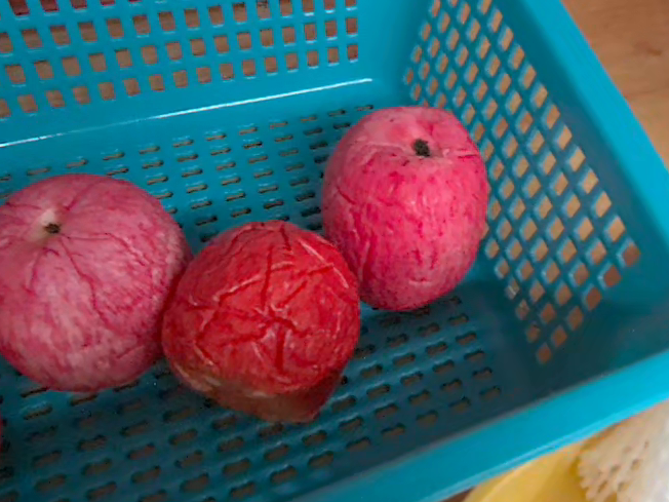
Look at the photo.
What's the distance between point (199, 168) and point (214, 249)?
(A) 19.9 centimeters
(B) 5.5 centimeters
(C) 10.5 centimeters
C

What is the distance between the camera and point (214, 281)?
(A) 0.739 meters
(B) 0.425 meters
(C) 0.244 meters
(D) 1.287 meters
C

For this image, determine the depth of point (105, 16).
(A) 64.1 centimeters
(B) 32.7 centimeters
B

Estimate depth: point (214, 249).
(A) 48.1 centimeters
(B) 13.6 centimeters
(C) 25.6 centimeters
C

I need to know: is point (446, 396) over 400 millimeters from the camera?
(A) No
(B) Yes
A

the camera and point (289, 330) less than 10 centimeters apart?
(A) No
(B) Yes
A

